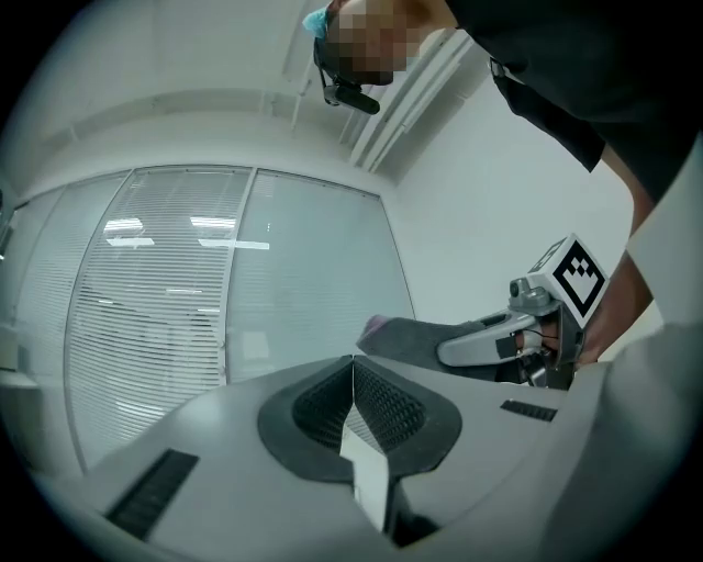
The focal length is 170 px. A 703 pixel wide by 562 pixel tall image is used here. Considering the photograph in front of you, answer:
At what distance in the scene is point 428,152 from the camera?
1.192 m

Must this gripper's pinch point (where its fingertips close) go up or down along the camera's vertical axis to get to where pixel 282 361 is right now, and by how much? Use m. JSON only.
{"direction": "down", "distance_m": 0.316}

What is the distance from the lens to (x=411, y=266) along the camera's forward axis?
1.273m

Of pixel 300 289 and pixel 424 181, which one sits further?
pixel 424 181

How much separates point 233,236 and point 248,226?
0.367 feet

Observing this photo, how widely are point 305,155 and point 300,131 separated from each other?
23.16 inches

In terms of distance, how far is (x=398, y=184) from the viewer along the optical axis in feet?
4.980

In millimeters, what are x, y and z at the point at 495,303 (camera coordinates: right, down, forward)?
(796, 125, 744)

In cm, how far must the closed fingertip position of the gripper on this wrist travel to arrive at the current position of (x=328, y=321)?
76.6

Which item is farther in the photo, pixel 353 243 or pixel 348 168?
pixel 348 168

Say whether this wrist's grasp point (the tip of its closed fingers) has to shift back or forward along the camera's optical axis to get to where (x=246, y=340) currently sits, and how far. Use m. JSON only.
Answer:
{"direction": "forward", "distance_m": 0.538}

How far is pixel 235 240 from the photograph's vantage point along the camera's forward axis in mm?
807

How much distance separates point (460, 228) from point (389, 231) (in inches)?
22.83

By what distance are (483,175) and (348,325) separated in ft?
4.254

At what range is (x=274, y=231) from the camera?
93.4 centimetres

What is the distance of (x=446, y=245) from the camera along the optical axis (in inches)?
41.18

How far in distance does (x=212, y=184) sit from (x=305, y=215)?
29.49 inches

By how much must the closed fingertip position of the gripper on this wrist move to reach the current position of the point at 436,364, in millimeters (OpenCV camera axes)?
(80, 34, 40)

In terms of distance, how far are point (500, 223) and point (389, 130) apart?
3.682 ft

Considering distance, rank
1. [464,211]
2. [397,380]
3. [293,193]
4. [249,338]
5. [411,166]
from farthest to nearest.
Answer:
[411,166]
[293,193]
[464,211]
[249,338]
[397,380]

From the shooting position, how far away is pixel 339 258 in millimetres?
1041

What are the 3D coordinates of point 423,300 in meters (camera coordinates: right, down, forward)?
(0.516, 0.139, 1.138)

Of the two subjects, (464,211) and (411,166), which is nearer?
(464,211)

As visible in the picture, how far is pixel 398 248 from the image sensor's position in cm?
131.1

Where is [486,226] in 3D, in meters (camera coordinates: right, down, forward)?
(0.817, -0.332, 0.822)

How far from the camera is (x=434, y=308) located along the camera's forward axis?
105.5 centimetres

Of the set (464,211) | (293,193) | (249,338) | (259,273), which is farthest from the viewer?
(293,193)
